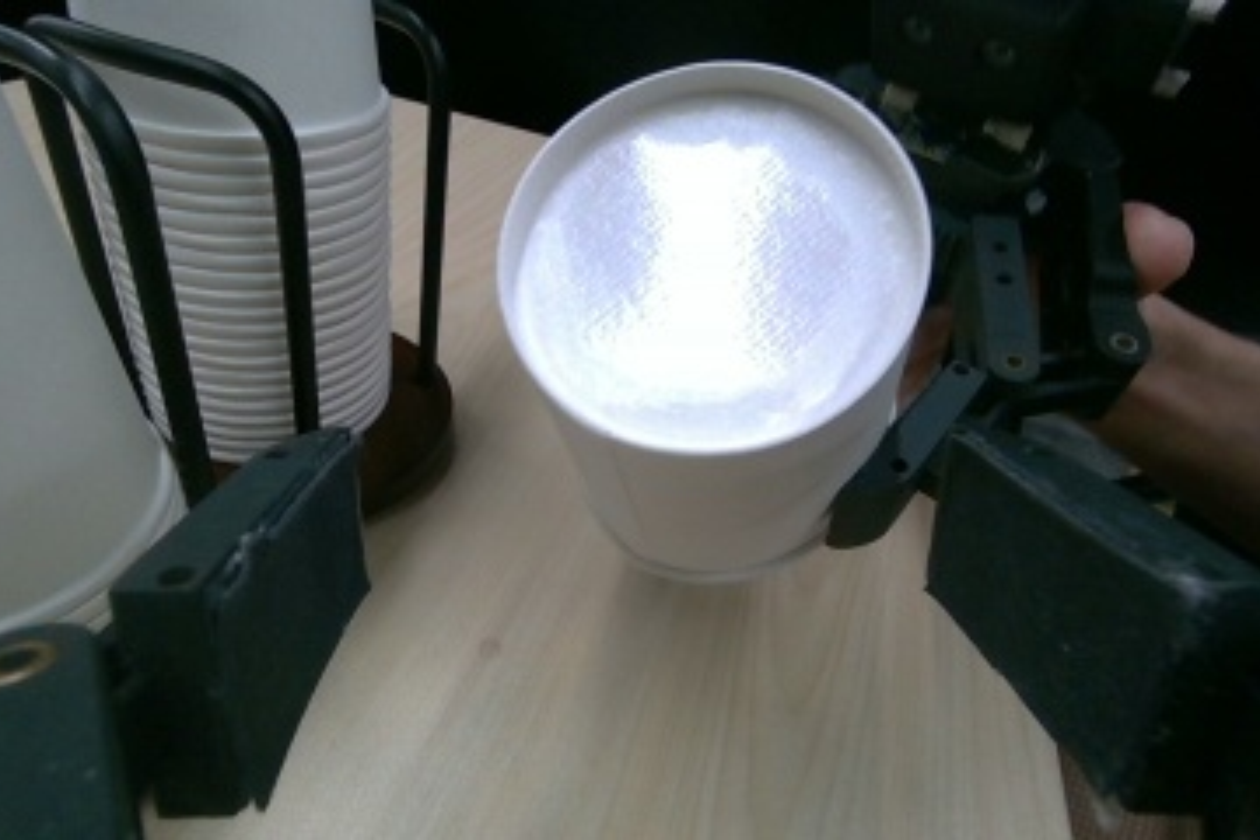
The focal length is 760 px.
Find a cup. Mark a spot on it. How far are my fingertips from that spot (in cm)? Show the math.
Where the fingertips would meet: pixel (639, 471), depth: about 11.4 cm
Cup: pixel (715, 250), depth: about 9.9 cm
Ahead = object depth - fingertip depth = 9.9 - 11.4 = -1.5 cm
Right of the fingertips: about 0.9 cm
Down from the fingertips: about -3.0 cm
Distance = sqrt(ahead^2 + right^2 + down^2) = sqrt((-1.5)^2 + 0.9^2 + (-3.0)^2) = 3.5 cm
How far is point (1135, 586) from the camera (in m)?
0.06
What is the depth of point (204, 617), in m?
0.06
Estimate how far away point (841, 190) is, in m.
0.10
